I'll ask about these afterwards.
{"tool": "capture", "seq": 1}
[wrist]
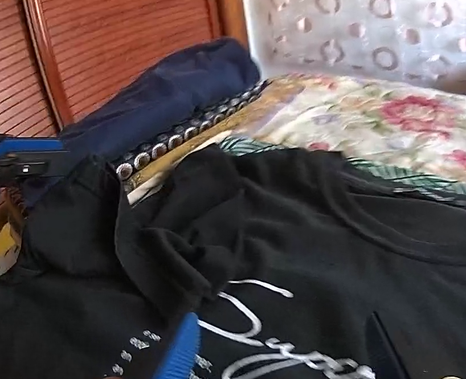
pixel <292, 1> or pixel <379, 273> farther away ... pixel <292, 1>
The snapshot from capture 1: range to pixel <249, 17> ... 7 feet
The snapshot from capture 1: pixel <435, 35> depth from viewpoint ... 5 feet
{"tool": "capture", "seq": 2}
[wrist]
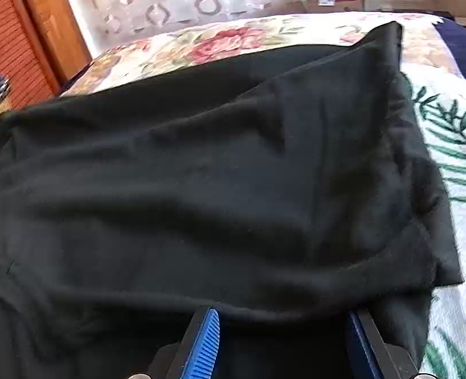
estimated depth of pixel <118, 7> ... 6 feet
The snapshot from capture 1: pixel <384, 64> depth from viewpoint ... 6 feet
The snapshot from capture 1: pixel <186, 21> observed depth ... 4 feet
